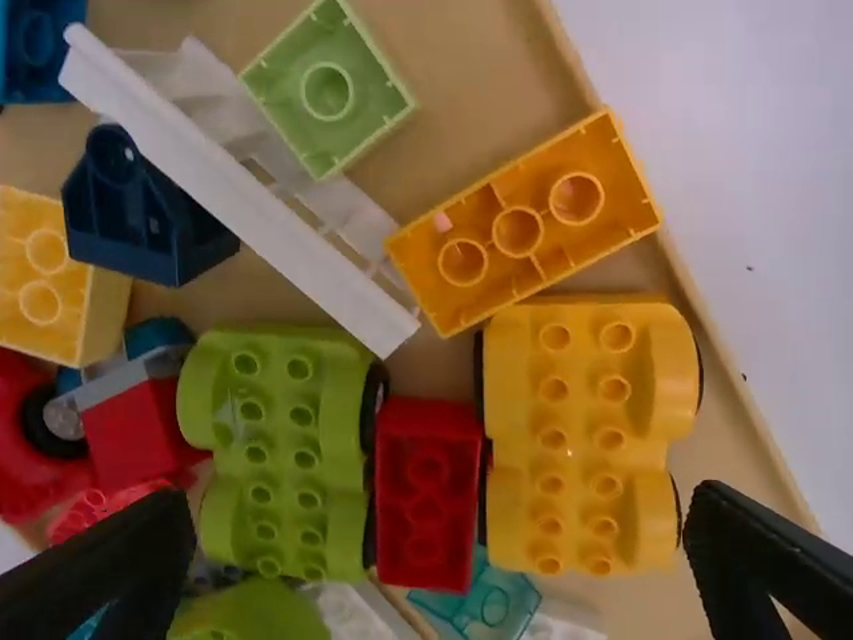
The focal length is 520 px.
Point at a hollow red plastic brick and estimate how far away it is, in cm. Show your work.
Position in the image: (428, 439)
Edges: (417, 586), (432, 400)
Apparent size = √((432 − 417)² + (586 − 400)²) = 187 px
Actual size ≈ 6.1 cm
Depth = focal length × actual size / apparent size = 520 × 6.1 / 187 = 17.0 cm
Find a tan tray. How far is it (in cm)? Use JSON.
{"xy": [496, 79], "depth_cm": 14.2}
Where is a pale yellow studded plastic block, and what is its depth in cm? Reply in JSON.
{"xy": [63, 307], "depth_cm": 16.1}
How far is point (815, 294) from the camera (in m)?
0.157
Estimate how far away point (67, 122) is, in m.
0.163
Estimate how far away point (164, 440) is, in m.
0.167
